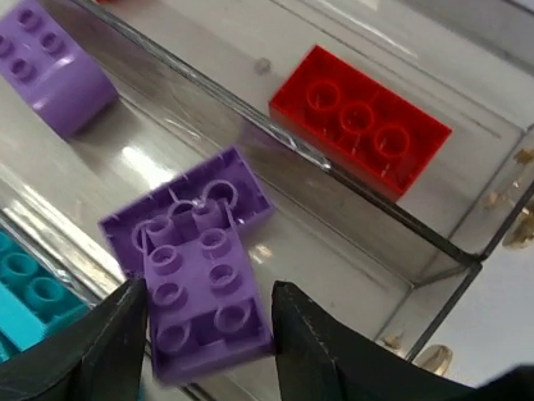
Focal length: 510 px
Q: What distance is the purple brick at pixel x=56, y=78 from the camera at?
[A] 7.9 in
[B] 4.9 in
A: [A]
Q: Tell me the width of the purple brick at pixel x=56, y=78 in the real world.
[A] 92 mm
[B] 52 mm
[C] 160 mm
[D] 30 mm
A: [D]
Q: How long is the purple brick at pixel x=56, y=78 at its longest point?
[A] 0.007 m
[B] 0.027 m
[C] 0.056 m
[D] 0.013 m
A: [C]
